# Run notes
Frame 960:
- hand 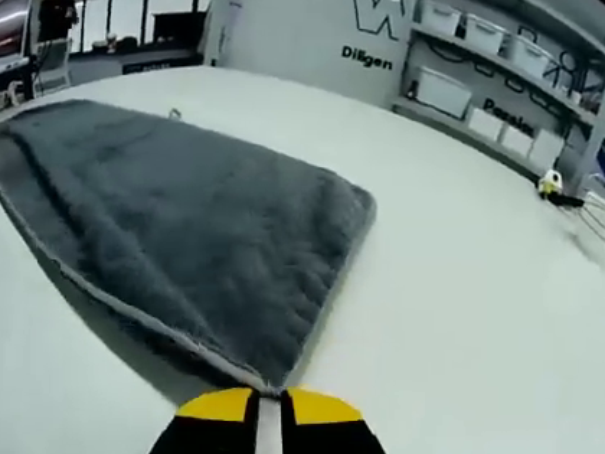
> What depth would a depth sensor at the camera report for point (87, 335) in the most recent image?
about 13.9 centimeters
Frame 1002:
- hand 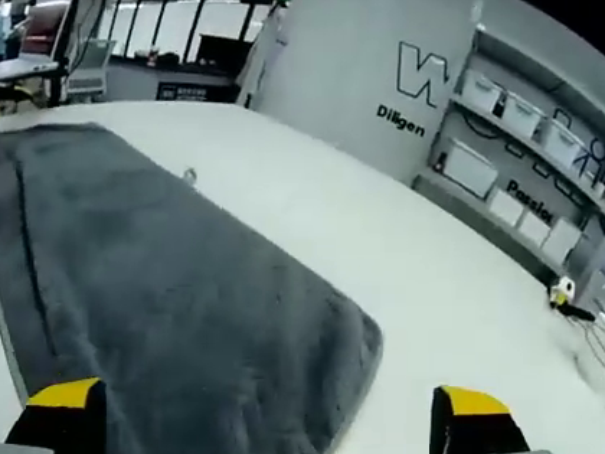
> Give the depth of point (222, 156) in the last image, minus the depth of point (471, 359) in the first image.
40.8 centimeters
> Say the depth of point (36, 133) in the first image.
about 33.7 centimeters
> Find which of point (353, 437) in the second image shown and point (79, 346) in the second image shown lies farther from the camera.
point (353, 437) in the second image shown
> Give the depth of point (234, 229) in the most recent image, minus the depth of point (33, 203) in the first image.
15.5 centimeters
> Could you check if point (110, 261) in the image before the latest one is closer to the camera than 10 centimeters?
no
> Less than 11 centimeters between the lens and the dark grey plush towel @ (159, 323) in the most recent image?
no
